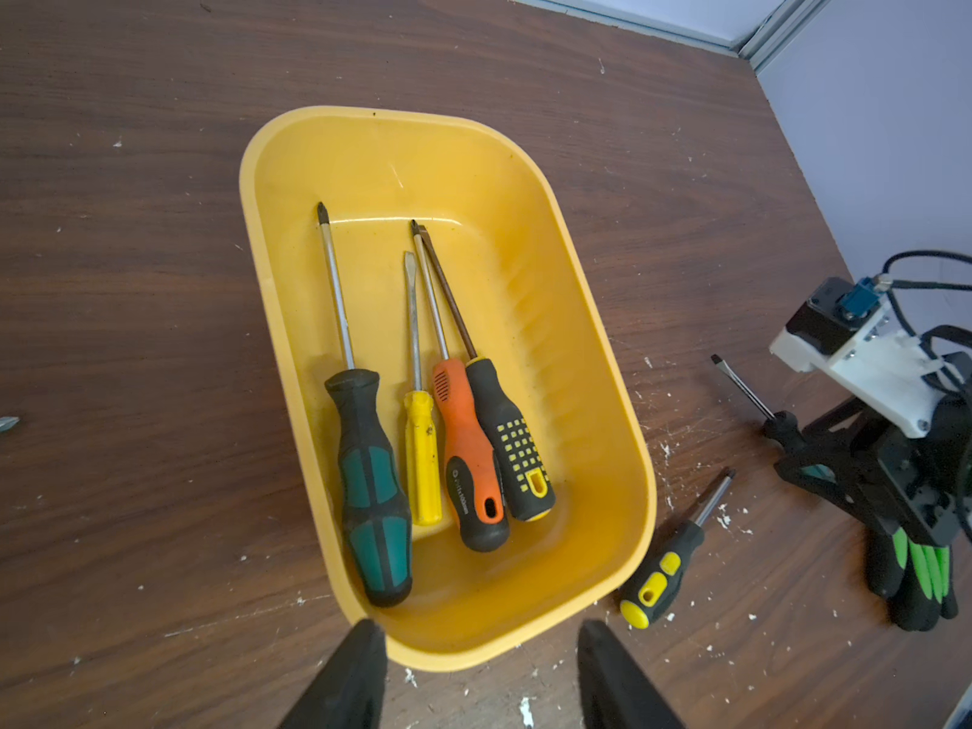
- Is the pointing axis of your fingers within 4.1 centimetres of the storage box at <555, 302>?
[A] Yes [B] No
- B
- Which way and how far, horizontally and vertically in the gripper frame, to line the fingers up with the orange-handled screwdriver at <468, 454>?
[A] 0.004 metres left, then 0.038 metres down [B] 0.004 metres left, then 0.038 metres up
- A
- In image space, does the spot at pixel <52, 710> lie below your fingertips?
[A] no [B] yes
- B
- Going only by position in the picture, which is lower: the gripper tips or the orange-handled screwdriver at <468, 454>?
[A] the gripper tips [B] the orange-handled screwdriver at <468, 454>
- A
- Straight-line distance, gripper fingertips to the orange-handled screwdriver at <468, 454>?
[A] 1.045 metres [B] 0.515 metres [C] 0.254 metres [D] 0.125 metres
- D
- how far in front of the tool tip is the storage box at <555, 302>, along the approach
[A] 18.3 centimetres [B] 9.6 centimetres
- A
